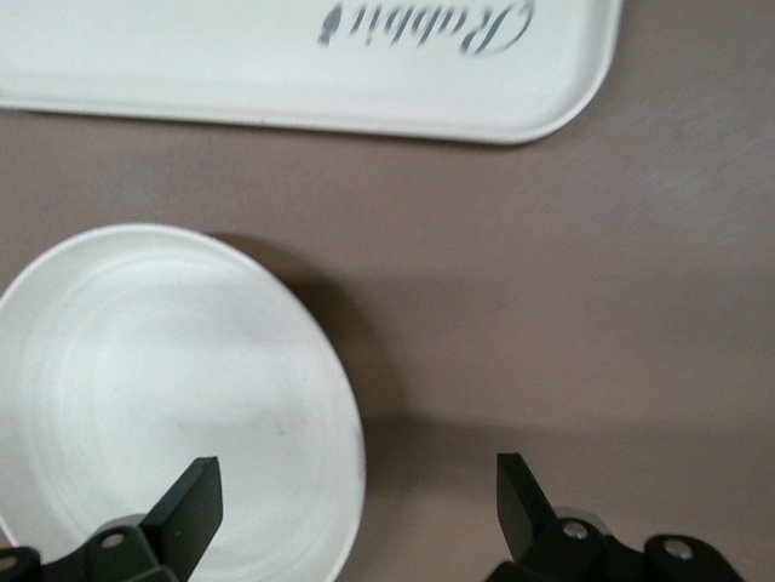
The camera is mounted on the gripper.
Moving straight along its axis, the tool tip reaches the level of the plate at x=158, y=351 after 6.6 cm.
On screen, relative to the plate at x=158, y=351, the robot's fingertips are lower.
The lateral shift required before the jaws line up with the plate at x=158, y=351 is 10.1 cm left.
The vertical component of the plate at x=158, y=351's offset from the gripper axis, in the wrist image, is 2.4 cm up.
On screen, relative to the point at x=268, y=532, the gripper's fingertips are higher.
